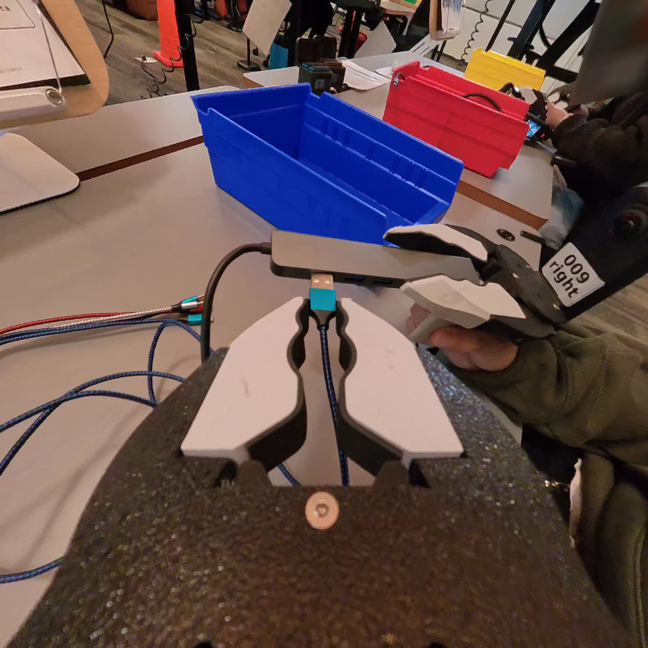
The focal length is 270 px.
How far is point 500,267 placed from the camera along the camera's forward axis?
0.672 ft

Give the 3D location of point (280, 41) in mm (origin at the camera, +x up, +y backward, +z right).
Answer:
(2865, -2759, -443)

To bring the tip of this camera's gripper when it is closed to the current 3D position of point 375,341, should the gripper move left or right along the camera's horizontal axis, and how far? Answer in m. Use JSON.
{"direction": "right", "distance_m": 0.019}

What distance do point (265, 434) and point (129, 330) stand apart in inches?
9.49

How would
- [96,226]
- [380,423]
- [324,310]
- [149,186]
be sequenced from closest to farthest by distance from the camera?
[380,423] → [324,310] → [96,226] → [149,186]

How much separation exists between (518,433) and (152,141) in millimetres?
628

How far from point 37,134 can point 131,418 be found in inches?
18.02

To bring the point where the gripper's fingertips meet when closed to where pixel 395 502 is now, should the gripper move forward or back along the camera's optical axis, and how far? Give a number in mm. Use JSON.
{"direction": "back", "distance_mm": 93}

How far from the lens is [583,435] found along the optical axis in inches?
9.77

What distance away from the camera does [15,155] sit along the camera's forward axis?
0.342m

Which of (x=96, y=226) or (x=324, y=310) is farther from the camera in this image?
(x=96, y=226)

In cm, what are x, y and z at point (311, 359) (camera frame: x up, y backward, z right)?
(-3.5, -26.4, -1.2)

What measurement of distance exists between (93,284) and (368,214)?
0.895 feet

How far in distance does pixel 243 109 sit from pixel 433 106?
0.391 metres

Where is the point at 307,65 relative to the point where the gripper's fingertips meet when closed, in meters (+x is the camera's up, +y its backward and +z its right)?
(0.566, -0.463, -0.036)

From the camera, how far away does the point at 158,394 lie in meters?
0.219

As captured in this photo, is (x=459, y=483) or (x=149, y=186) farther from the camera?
(x=149, y=186)

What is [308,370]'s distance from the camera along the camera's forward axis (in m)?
0.256

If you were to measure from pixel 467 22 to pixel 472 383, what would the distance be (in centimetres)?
749.3

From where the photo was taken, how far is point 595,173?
69.0 cm

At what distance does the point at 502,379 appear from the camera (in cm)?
24.6

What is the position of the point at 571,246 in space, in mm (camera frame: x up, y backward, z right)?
(58, -204, 185)

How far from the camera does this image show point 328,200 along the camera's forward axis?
0.908 ft

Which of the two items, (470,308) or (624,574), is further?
(624,574)

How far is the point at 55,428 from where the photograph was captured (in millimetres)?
192

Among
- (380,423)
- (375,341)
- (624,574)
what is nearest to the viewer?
(380,423)

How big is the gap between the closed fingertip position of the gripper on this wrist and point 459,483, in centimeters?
10.1
